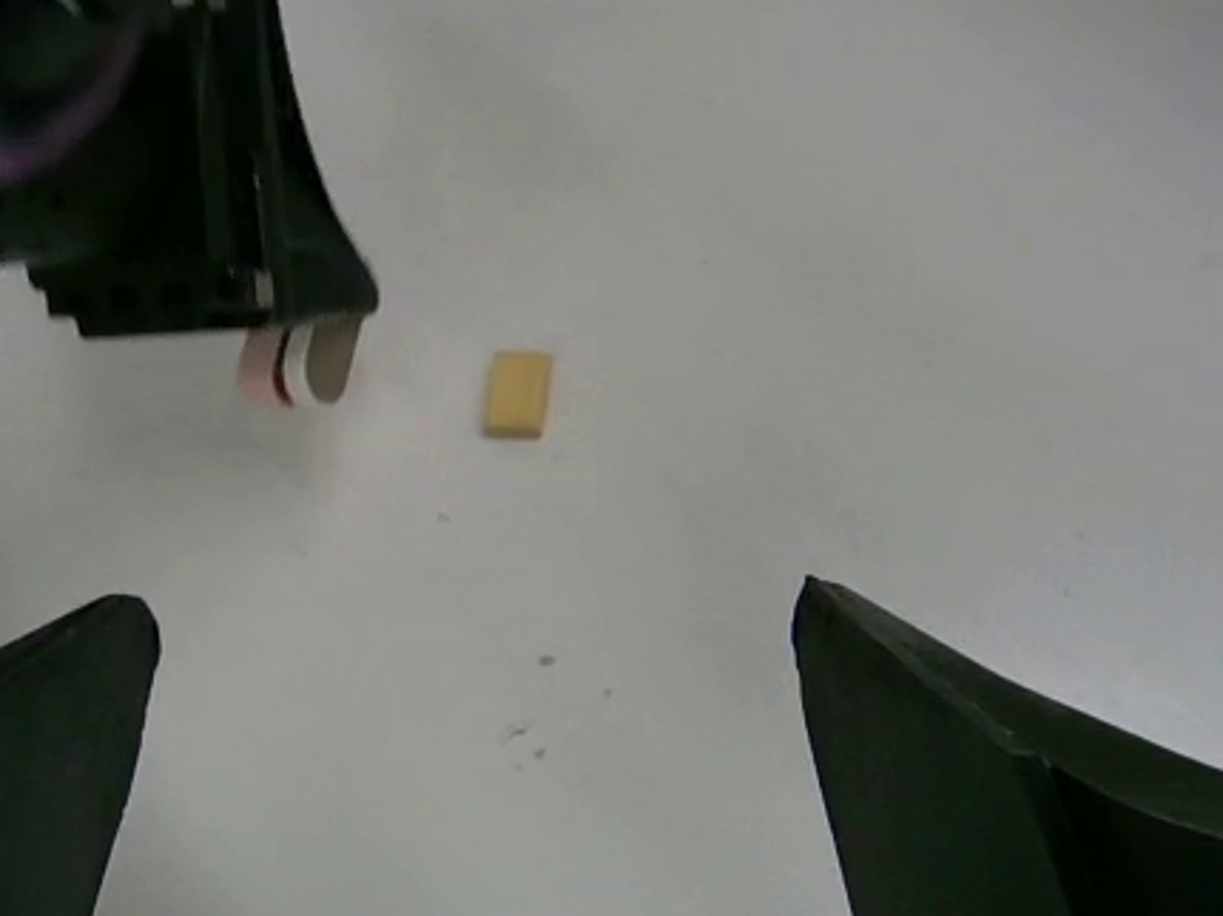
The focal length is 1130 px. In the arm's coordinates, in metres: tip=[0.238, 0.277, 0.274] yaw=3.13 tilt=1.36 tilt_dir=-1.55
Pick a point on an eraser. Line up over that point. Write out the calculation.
Eraser: at (516, 393)
Going straight down, the gripper lands at: (643, 875)
Error right in the picture ≈ -0.036 m
Error up in the picture ≈ 0.175 m
Picture right, in the arm's axes = (cos(yaw), sin(yaw)) = (cos(3.13), sin(3.13)) = (-1.000, 0.012)
Picture up, in the arm's axes = (-sin(yaw), cos(yaw)) = (-0.012, -1.000)
Move = error right * picture right + error up * picture up = -0.036 * (-1.000, 0.012) + 0.175 * (-0.012, -1.000) = (0.034, -0.175) m
New position = tip + move = (0.238, 0.277) + (0.034, -0.175) = (0.272, 0.102) m
Distance to move = sqrt(0.034^2 + (-0.175)^2) = 0.178 m
Lined up before the move (within 0.02 m)? 0.178 >= 0.02, so no
